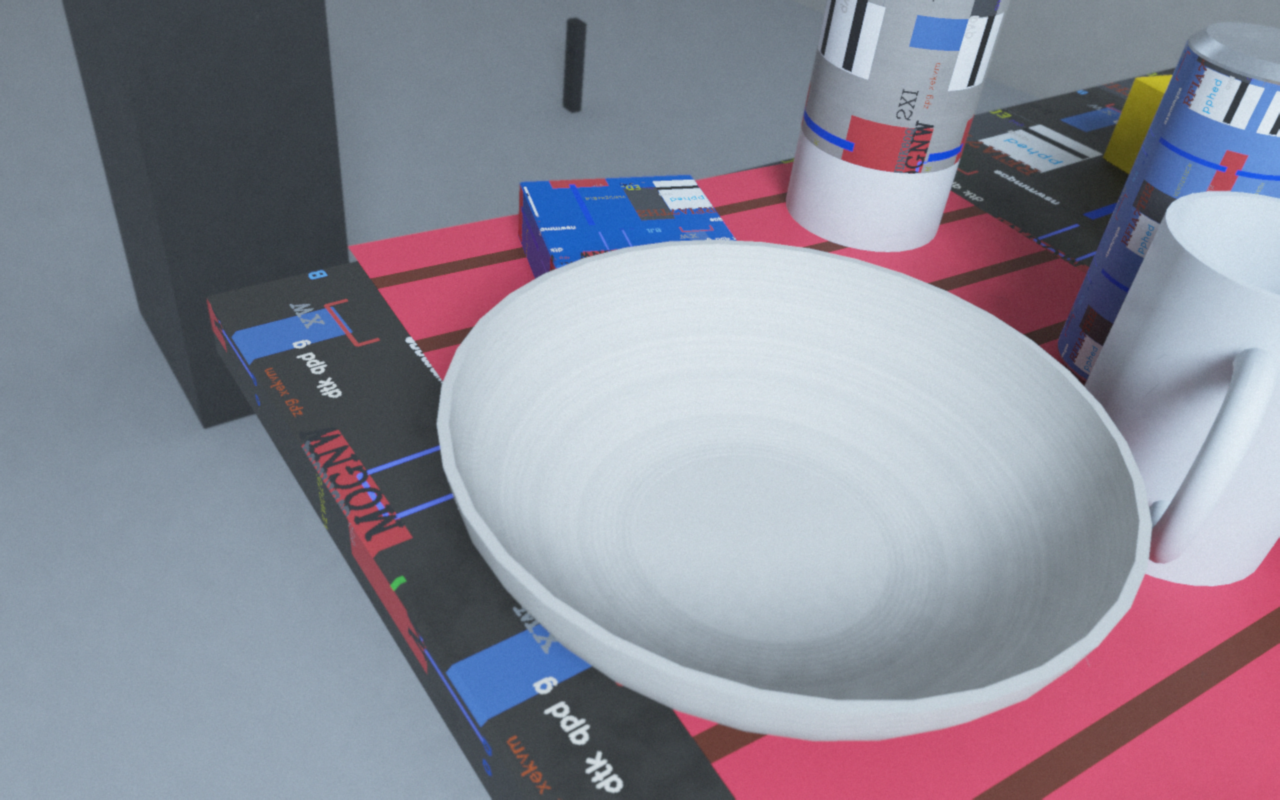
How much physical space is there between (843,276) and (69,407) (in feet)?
5.293

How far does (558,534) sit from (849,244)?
244mm

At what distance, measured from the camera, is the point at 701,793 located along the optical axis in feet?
0.816

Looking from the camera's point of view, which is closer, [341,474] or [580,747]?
[580,747]

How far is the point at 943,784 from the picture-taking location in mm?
257

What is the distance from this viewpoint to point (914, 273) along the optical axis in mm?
462

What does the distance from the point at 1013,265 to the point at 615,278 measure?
0.749 feet

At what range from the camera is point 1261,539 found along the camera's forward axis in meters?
0.312

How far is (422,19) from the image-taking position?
3210 millimetres

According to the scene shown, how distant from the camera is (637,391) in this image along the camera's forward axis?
1.142ft

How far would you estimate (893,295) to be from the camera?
35.2 centimetres

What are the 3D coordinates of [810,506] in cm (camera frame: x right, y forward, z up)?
(5.5, 32.7, -3.5)

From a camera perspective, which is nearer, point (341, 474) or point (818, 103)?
point (341, 474)

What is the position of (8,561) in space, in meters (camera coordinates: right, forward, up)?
(-0.860, 1.374, -0.220)

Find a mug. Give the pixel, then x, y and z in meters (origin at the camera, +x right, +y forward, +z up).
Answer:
[1188, 379], at (0.156, 0.288, 0.006)

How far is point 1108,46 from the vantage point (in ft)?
9.804

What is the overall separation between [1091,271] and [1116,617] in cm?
19.8

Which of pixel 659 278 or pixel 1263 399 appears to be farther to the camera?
pixel 659 278
